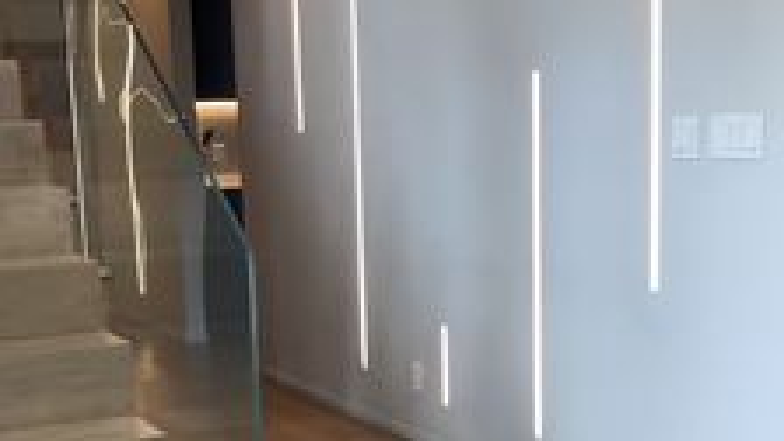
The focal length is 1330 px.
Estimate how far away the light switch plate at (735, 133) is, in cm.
370.5
